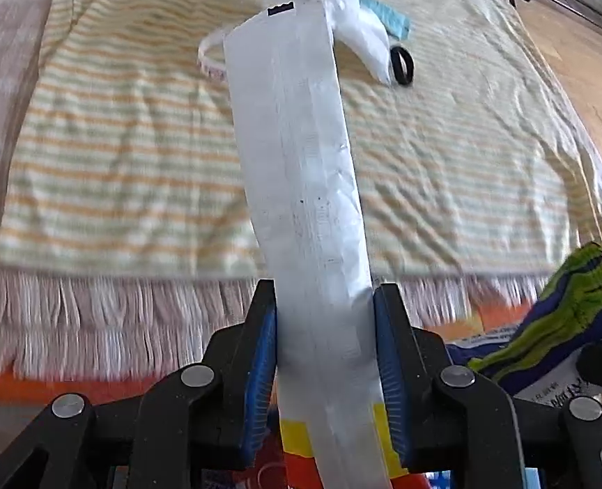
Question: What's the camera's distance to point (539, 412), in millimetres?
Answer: 69

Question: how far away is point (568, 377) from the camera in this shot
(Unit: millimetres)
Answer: 142

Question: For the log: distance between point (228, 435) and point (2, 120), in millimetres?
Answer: 224

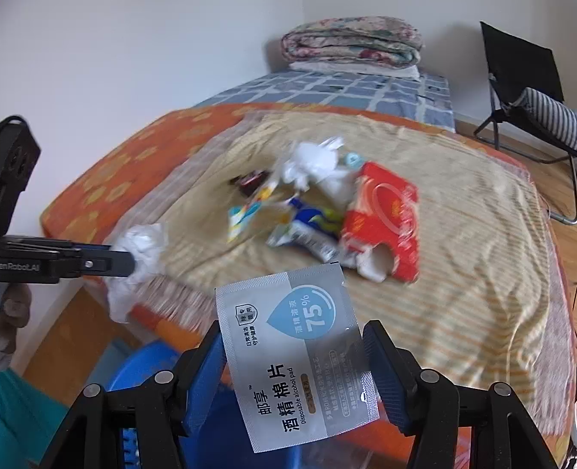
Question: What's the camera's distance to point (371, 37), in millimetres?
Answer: 980

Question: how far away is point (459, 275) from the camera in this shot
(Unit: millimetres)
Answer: 230

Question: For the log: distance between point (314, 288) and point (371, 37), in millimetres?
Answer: 1374

